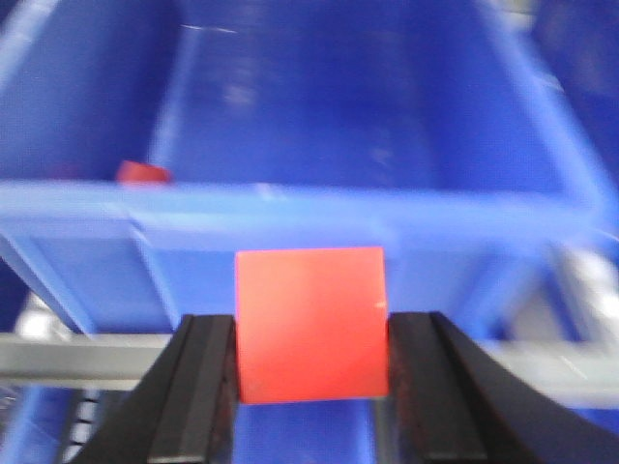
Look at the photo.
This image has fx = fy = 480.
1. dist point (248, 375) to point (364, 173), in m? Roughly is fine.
Approximately 0.40 meters.
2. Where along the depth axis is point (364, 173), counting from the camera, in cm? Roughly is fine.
Approximately 50 centimeters.
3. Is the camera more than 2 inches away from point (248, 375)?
Yep.
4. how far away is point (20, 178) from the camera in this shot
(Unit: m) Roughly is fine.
Approximately 0.32 meters.
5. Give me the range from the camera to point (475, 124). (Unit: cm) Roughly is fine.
Approximately 40 centimeters.
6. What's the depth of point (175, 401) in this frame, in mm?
Approximately 83 millimeters.
